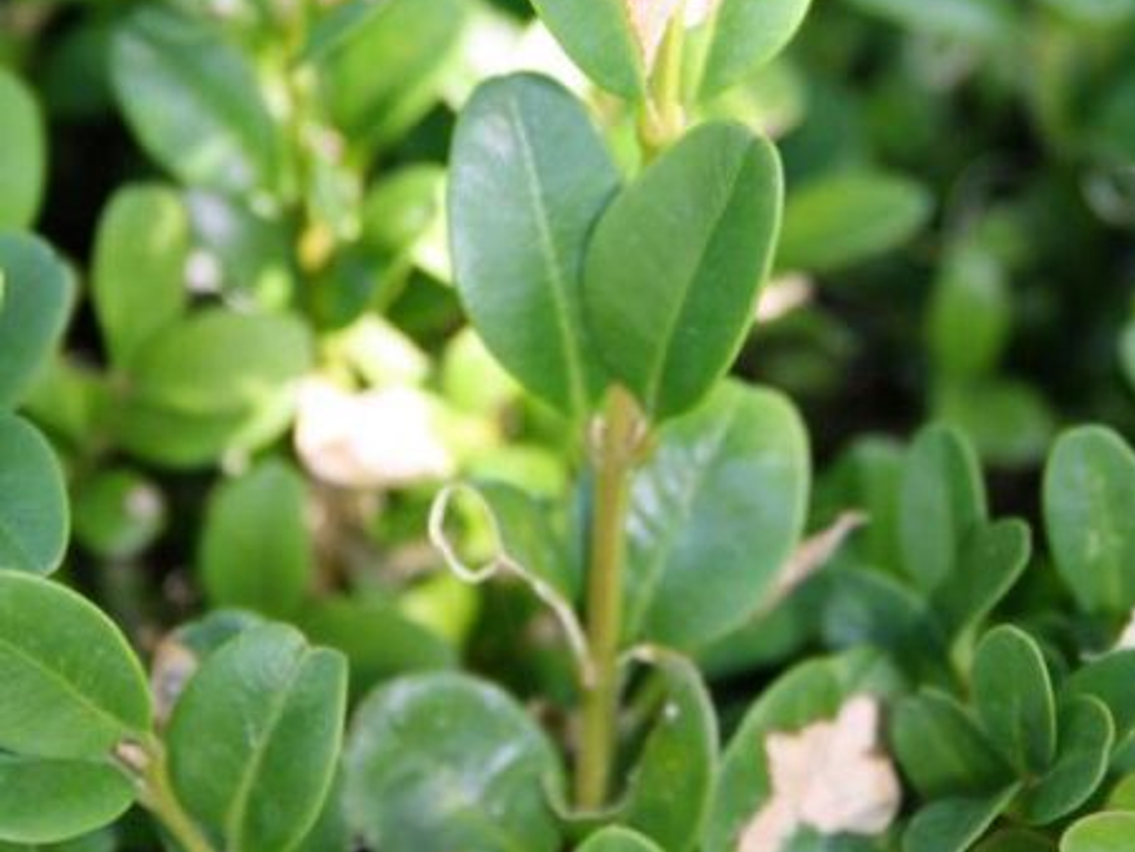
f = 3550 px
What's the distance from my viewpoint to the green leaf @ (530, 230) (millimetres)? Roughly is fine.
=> 204 millimetres
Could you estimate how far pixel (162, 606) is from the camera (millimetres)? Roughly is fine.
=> 247 millimetres
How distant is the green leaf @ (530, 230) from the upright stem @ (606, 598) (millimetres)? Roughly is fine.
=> 23 millimetres
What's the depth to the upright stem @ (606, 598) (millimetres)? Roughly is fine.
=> 209 millimetres
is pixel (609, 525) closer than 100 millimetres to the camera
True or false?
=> False
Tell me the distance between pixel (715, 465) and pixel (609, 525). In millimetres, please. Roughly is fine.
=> 13 millimetres
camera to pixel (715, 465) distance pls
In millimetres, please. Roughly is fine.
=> 219 millimetres
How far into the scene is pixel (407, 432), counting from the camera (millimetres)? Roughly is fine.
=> 233 millimetres
